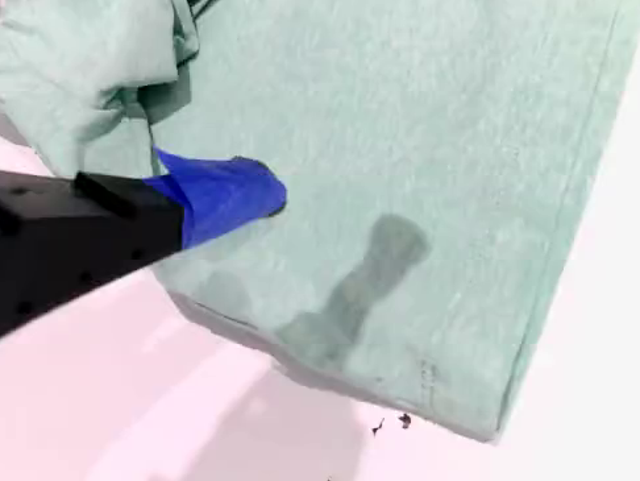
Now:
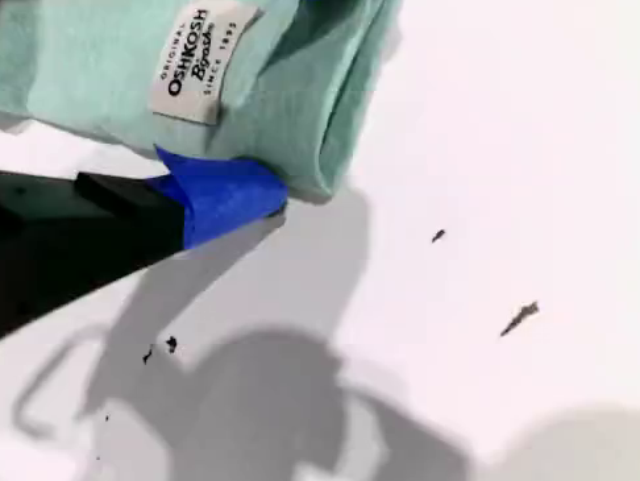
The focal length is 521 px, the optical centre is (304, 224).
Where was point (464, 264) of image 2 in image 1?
out of view
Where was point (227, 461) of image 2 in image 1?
out of view
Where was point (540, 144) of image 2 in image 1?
out of view
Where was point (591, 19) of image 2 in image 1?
out of view
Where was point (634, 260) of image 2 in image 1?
out of view
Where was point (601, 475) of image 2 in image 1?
out of view
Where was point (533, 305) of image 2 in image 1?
out of view
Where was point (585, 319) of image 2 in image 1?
out of view
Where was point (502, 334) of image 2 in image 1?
out of view
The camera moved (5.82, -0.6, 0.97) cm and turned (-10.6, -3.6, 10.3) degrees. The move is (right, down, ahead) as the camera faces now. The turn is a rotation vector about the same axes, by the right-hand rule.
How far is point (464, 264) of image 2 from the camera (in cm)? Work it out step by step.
Match in image 1: out of view, so can't triangulate
Depth by eye ≈ 7.9 cm
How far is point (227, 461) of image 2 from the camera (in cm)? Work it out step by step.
Match in image 1: out of view, so can't triangulate
Depth by eye ≈ 9.4 cm
